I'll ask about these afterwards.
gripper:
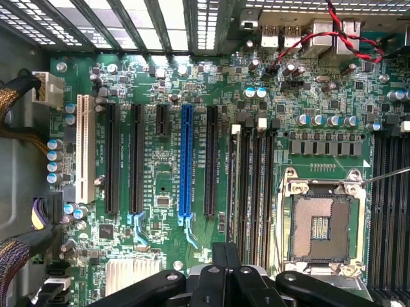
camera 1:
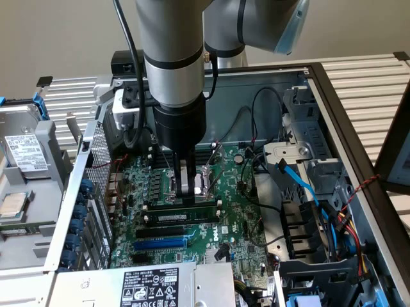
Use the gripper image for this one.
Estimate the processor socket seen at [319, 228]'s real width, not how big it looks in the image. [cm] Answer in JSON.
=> {"answer_cm": 7.8}
